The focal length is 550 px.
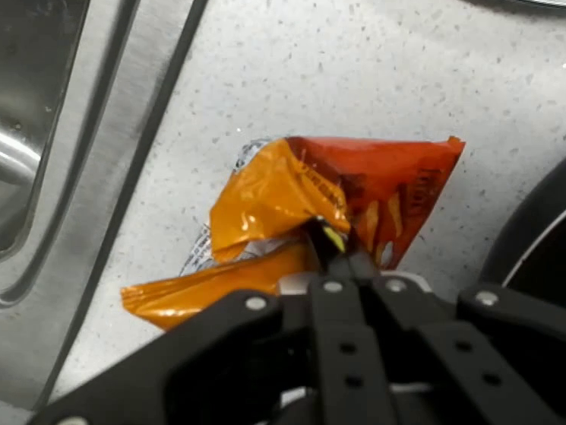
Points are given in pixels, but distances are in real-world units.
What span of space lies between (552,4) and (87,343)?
31.2cm

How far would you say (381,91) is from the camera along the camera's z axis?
0.850ft

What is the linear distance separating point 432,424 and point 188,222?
0.226 m

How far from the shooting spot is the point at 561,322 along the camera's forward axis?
116mm

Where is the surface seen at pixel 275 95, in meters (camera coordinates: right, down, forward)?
(-0.004, -0.056, 0.263)

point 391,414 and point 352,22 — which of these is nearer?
point 391,414

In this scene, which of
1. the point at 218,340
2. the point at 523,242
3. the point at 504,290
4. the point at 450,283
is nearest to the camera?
the point at 218,340

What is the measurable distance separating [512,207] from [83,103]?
22.0 centimetres

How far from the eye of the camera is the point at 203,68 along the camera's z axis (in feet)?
0.850

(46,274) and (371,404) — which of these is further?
(46,274)

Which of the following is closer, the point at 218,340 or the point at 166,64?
the point at 218,340

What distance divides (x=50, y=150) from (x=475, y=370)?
0.848 ft

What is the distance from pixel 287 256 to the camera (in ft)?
0.526

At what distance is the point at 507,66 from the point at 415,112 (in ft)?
0.136

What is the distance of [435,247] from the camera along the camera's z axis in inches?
11.74

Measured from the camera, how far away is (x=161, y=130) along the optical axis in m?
0.276

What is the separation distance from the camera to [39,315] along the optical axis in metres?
0.338

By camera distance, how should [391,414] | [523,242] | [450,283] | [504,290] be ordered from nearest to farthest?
[391,414], [504,290], [523,242], [450,283]

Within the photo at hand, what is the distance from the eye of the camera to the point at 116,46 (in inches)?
10.10

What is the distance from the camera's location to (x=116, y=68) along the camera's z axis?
10.23 inches

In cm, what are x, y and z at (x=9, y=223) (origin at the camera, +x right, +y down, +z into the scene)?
(-18.1, 0.8, 35.3)

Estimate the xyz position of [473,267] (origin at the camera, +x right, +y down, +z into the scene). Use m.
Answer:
(0.099, 0.029, 0.302)

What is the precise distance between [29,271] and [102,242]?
57 millimetres
